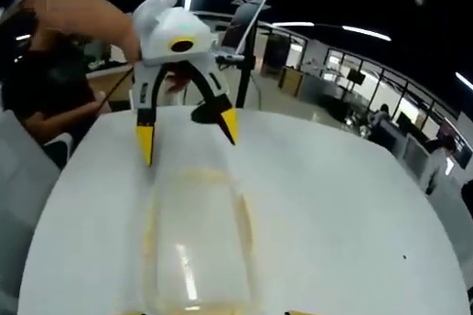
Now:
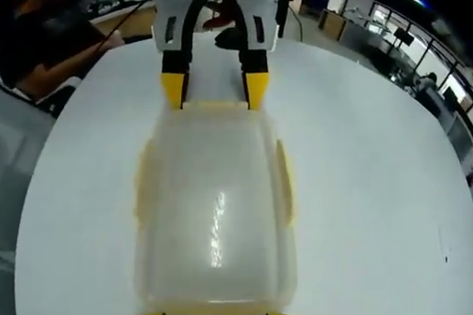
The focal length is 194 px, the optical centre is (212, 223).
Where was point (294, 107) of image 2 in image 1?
[253, 170]
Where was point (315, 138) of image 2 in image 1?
[269, 191]
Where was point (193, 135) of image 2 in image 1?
[181, 195]
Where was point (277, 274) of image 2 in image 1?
[252, 284]
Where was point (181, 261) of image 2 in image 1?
[181, 280]
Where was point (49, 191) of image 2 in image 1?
[61, 230]
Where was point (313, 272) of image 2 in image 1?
[279, 281]
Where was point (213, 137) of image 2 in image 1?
[196, 196]
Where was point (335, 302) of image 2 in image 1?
[302, 301]
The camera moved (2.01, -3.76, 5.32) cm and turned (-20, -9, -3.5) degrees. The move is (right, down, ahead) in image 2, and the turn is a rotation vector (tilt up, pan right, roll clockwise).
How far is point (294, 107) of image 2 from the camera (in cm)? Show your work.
In image 1: (253, 170)
Lens distortion: too large to triangulate
Depth ≈ 18.0 cm
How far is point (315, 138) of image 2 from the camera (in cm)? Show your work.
In image 1: (269, 191)
Lens distortion: too large to triangulate
Depth ≈ 16.6 cm
